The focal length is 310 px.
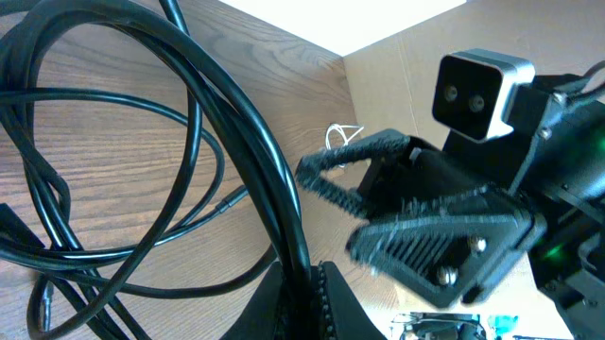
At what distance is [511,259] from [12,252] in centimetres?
23.9

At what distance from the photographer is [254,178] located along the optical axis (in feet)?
0.252

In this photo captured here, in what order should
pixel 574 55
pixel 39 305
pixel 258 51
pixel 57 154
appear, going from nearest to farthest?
pixel 39 305 < pixel 57 154 < pixel 258 51 < pixel 574 55

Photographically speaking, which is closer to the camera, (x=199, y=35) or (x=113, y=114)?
(x=113, y=114)

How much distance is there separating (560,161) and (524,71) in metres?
0.082

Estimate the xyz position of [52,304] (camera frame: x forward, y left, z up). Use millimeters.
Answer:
(261, 217, -116)

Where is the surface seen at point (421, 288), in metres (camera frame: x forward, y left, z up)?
(0.152, -0.058, -0.059)

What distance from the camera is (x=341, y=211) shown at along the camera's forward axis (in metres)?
0.757

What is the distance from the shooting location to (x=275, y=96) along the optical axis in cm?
60.9

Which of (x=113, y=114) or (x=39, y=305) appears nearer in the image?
(x=39, y=305)

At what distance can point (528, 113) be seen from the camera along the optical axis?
0.154 m

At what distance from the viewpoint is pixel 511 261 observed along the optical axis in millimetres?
159

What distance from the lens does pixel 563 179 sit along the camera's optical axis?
0.634 feet

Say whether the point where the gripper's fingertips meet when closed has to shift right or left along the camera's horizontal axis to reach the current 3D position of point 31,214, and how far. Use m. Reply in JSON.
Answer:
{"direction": "left", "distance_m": 0.234}

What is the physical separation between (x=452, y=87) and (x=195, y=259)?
1.137ft

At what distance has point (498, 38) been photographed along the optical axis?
0.737 meters

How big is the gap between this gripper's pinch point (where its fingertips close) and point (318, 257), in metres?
0.553

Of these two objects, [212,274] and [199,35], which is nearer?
[212,274]

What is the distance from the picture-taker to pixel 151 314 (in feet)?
1.081

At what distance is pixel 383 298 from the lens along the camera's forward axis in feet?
2.853

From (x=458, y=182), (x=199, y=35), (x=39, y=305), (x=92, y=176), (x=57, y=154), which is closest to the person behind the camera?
(x=458, y=182)

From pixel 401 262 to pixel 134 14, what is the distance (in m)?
0.138

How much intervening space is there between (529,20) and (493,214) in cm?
79.9

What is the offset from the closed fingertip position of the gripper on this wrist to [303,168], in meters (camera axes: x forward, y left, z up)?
(0.080, -0.001, 0.035)

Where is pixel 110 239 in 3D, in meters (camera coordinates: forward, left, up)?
(0.309, 0.197, -0.070)

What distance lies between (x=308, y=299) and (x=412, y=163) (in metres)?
0.158

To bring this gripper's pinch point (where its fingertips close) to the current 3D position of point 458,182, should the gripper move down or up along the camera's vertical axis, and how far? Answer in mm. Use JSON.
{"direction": "up", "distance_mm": 27}
